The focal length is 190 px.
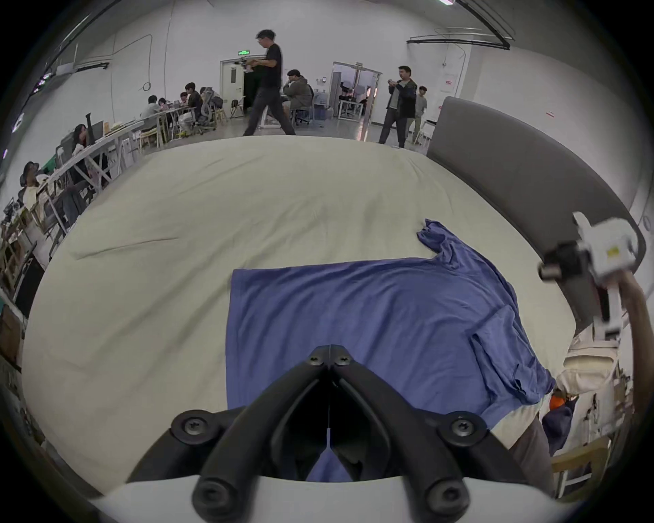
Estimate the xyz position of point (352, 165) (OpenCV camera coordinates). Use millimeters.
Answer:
(98, -376, 693)

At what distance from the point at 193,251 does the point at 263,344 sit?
0.753 feet

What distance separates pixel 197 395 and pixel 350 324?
22.7cm

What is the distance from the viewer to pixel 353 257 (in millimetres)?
354

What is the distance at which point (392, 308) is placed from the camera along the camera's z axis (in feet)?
0.95

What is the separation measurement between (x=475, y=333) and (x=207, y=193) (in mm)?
689

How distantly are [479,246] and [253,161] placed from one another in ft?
2.67

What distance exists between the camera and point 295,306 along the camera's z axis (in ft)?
0.89

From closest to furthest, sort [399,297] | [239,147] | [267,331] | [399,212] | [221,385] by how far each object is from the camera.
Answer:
[221,385] → [267,331] → [399,297] → [399,212] → [239,147]

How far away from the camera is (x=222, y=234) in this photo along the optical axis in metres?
0.35

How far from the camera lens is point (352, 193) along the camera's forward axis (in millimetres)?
525

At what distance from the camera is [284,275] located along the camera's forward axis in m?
0.30

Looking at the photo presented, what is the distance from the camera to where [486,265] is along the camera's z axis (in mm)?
360

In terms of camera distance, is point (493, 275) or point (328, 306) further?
point (493, 275)

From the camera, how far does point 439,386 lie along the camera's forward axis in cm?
20.7

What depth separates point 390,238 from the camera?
1.344ft

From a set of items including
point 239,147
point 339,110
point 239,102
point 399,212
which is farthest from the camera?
point 339,110

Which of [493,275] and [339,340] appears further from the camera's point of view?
[493,275]

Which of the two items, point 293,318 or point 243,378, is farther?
point 293,318

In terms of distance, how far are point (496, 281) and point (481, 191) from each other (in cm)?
77.4

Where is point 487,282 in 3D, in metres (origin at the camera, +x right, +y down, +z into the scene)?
(0.368, 0.047, 0.345)

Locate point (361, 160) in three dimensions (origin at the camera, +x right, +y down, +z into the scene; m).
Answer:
(0.149, -0.449, 0.768)

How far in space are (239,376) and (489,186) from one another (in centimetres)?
123.7
